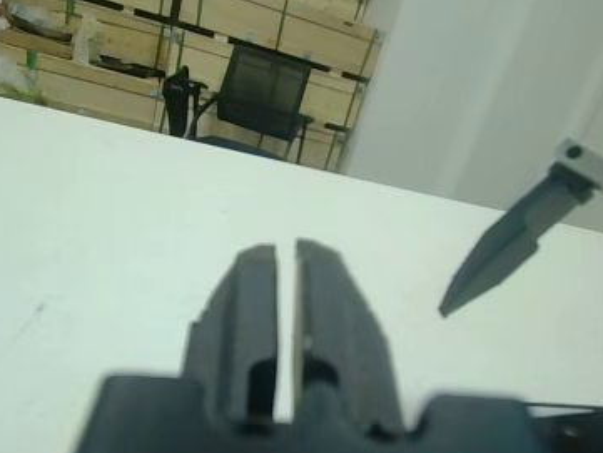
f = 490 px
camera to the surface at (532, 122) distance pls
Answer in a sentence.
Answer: The surface at (532, 122) lies at roughly 2.87 m from the camera.
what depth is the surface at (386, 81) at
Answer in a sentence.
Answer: The surface at (386, 81) appears at a camera distance of 2.74 m.
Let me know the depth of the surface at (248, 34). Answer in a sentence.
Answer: The camera is separated from the surface at (248, 34) by 2.71 m.
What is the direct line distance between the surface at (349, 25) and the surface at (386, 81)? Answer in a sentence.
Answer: Between the surface at (349, 25) and the surface at (386, 81), the distance is 0.34 m.
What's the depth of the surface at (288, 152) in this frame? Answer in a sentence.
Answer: The surface at (288, 152) has a depth from the camera of 2.64 m.
